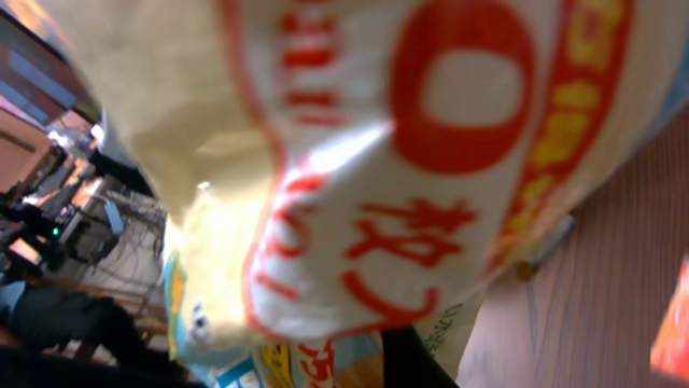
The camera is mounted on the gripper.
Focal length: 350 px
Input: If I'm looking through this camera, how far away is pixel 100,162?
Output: around 437 mm
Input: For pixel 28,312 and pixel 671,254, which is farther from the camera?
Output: pixel 28,312
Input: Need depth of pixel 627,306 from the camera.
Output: around 237 mm
